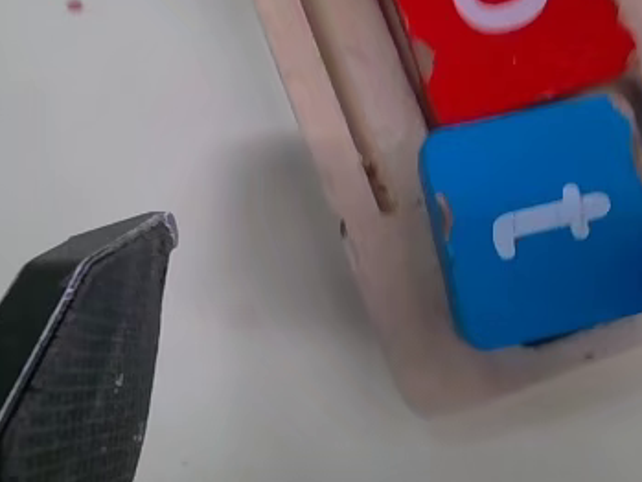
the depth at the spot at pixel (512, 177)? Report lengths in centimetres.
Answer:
9.4cm, roughly.
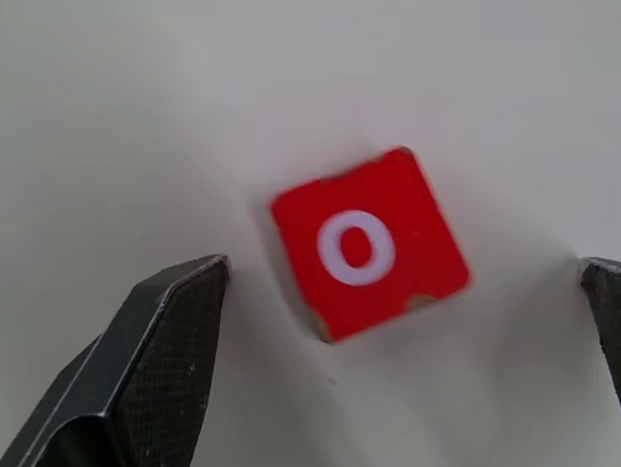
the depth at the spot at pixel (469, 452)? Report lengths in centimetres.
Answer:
9.6cm, roughly.
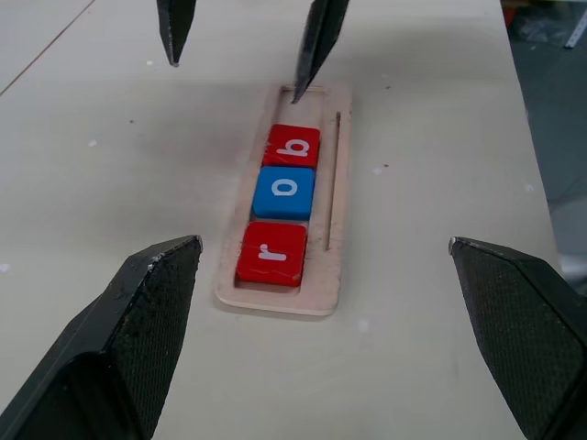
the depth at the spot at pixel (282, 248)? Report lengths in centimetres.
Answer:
17.1cm, roughly.
